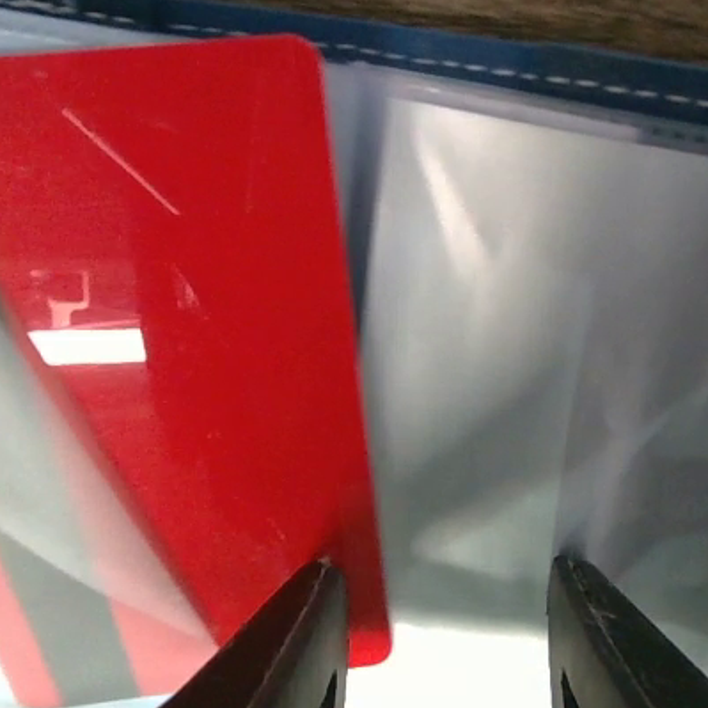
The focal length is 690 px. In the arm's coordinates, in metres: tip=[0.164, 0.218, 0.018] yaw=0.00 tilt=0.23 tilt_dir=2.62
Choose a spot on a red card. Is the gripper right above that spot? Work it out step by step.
Red card: pixel (148, 194)
Spot straight below the gripper: (451, 586)
Error right in the image: about -0.030 m
Error up in the image: about 0.056 m
Image right, in the arm's axes = (cos(yaw), sin(yaw)) = (cos(0.00), sin(0.00)) = (1.000, 0.000)
Image up, in the arm's axes = (-sin(yaw), cos(yaw)) = (0.000, 1.000)
Move = error right * image right + error up * image up = -0.030 * (1.000, 0.000) + 0.056 * (0.000, 1.000) = (-0.030, 0.056) m
New position = tip + move = (0.164, 0.218) + (-0.030, 0.056) = (0.134, 0.274) m
Length of the move = sqrt((-0.030)^2 + 0.056^2) = 0.064 m
Lined up (within 0.02 m)? 0.064 >= 0.02, so no
